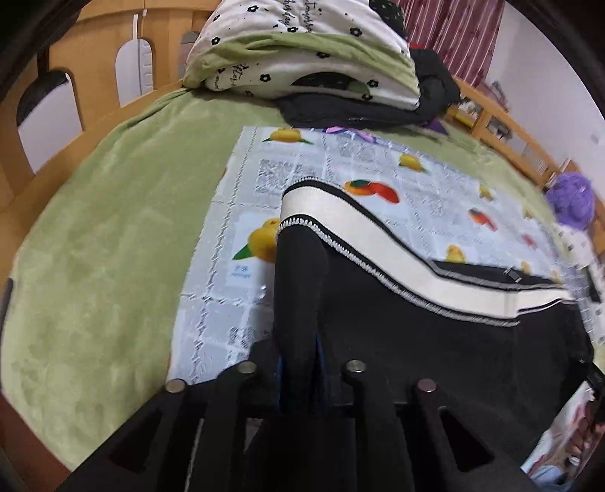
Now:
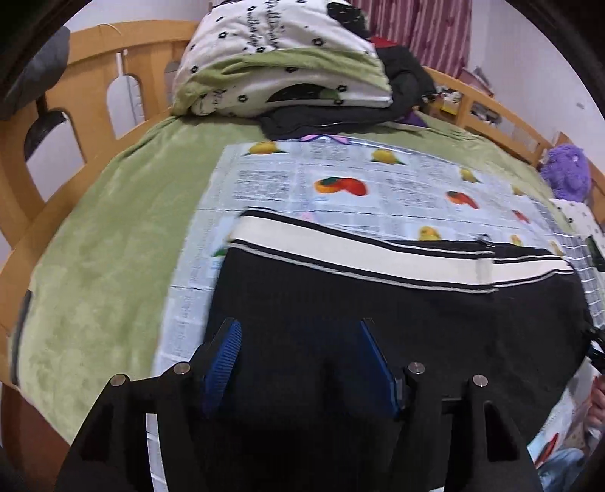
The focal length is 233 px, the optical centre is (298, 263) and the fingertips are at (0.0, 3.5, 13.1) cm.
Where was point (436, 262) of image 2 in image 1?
[471, 292]
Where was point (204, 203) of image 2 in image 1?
[220, 193]
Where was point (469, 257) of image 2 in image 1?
[499, 290]
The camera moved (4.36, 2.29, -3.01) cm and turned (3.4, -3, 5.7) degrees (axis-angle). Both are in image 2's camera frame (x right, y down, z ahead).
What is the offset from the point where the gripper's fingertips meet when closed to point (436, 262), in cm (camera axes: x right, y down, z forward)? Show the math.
Same point in image 1: (471, 292)
Lens distortion: too large to triangulate
Estimated depth ≈ 20.6 cm
Right of the camera ≈ 13.9 cm
Down from the camera ≈ -0.1 cm
Offset = (right, down, depth) - fingertips = (13.9, -0.1, 20.6) - (0.0, 3.5, 13.1) = (13.9, -3.6, 7.5) cm
Would closing now pinch that exact spot? no
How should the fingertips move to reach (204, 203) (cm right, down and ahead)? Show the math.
Same point in image 1: (220, 193)
Lens distortion: too large to triangulate
Estimated depth ≈ 29.9 cm
Right of the camera ≈ -13.2 cm
Down from the camera ≈ -8.3 cm
Offset = (right, down, depth) - fingertips = (-13.2, -8.3, 29.9) - (0.0, 3.5, 13.1) = (-13.2, -11.8, 16.8) cm
Would closing now pinch that exact spot? no
